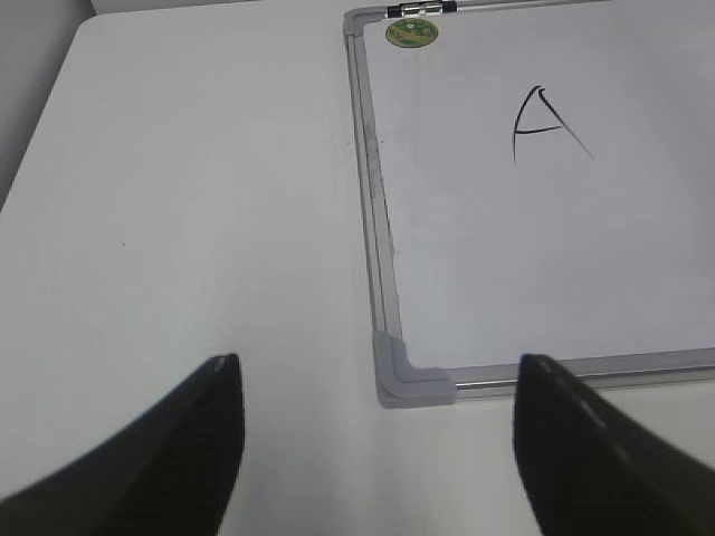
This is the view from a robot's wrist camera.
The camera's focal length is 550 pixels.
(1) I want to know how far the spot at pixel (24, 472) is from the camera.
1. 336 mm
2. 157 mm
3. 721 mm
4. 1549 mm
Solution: 1
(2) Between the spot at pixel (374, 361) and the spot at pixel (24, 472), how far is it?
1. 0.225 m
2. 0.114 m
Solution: 1
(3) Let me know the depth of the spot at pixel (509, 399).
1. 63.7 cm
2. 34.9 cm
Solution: 2
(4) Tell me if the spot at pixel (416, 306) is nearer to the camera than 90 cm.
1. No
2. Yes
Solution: 2
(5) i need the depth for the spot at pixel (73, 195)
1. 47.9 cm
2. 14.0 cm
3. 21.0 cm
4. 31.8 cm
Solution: 1
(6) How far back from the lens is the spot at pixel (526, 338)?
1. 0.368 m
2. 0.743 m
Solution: 1
